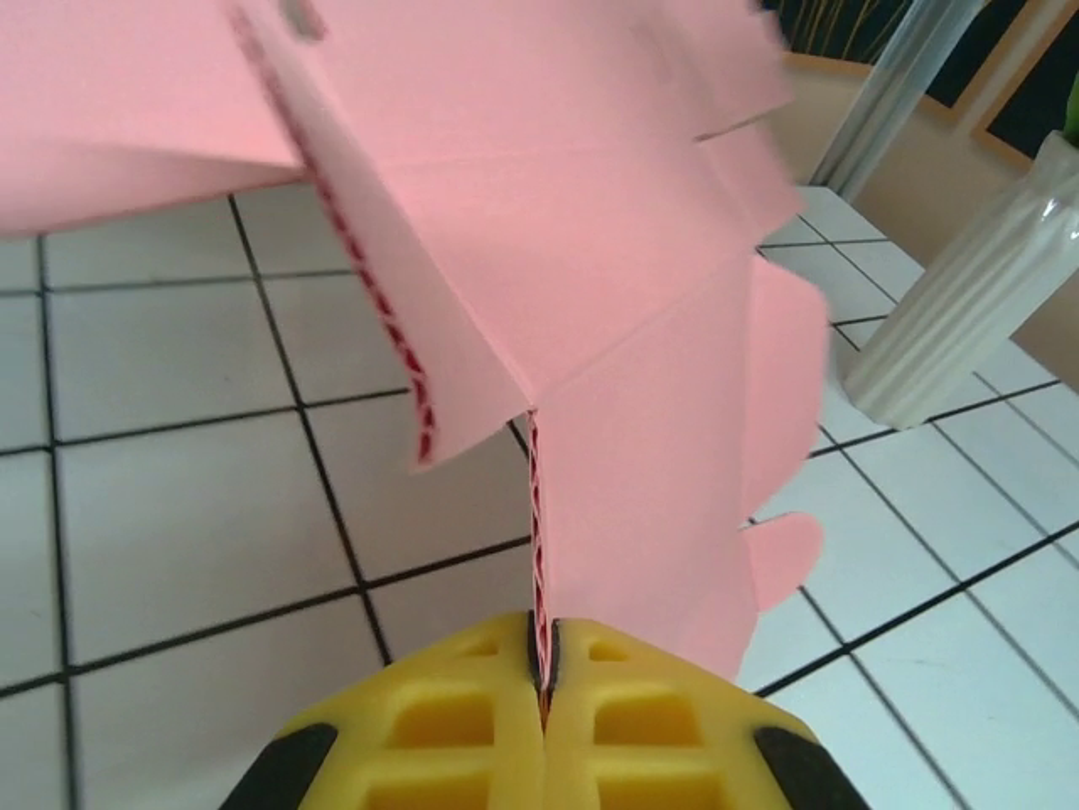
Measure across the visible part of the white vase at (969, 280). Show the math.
Physical size: about 5.9 cm
Edge pixels: (941, 254), (1019, 326)
Size in the image = sqrt((1019 - 941)^2 + (326 - 254)^2) = 106 px
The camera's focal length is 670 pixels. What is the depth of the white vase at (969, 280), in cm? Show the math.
Depth = focal length * physical size / size in the image = 670 * 5.9 / 106 = 37.3 cm
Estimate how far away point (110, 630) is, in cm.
23.1
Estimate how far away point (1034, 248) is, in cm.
34.5
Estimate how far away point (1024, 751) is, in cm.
29.7
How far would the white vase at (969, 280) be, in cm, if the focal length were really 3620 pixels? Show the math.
Depth = focal length * physical size / size in the image = 3620 * 5.9 / 106 = 201.5 cm
